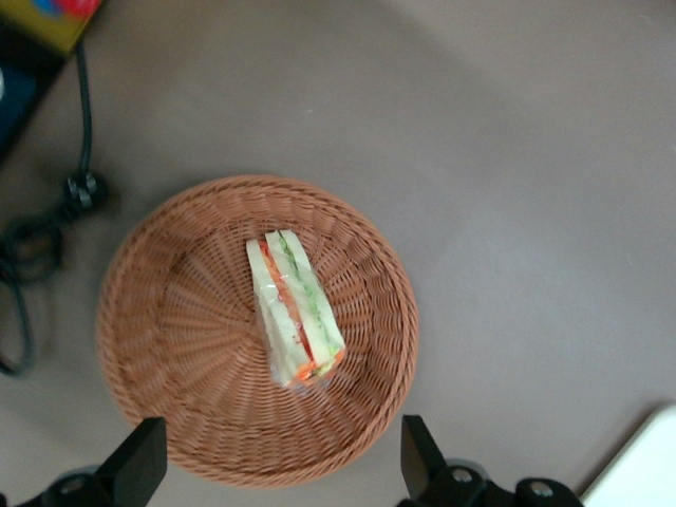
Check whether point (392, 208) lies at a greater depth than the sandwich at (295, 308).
Yep.
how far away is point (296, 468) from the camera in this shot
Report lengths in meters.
0.379 meters.
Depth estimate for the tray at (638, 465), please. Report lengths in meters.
0.444 meters.
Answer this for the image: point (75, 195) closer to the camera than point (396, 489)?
Yep.
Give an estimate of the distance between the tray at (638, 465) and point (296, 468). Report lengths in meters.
0.372 meters.
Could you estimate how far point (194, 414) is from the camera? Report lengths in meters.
0.388 meters.
